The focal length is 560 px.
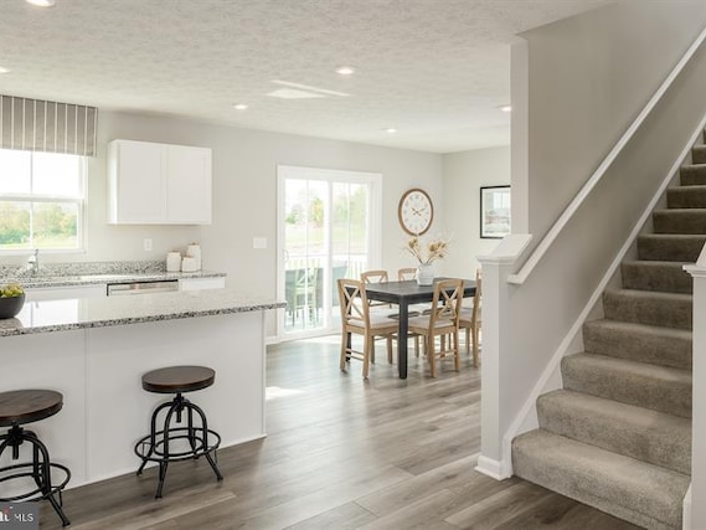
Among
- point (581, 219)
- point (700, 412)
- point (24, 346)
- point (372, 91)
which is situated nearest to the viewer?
point (700, 412)

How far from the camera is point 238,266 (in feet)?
20.8

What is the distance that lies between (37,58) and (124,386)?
225 centimetres

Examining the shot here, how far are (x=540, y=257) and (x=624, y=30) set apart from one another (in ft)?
6.49

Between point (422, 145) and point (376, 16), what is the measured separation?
4651 millimetres

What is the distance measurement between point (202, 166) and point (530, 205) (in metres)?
3.54

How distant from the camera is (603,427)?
9.71ft

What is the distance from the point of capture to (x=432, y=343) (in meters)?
5.23

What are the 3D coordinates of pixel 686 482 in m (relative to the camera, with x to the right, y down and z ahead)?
(1.51, 0.98, 2.56)

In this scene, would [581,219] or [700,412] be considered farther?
[581,219]

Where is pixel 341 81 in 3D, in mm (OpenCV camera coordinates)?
(-85, -1394, 4261)

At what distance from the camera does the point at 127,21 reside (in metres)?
3.03

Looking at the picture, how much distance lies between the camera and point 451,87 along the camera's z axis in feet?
14.7

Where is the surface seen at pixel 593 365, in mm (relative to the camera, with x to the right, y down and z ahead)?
(1410, 588, 3297)

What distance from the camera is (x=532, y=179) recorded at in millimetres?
3230

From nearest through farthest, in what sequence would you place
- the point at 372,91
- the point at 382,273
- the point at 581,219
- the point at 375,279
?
1. the point at 581,219
2. the point at 372,91
3. the point at 382,273
4. the point at 375,279

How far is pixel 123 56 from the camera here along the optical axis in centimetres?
361

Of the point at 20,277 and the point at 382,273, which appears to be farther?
the point at 382,273

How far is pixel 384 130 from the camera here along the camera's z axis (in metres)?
6.38

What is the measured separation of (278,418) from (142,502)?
1.32 meters

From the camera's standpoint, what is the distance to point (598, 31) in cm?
371

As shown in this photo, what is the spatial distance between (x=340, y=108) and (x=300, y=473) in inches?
132

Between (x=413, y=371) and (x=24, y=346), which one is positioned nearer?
(x=24, y=346)
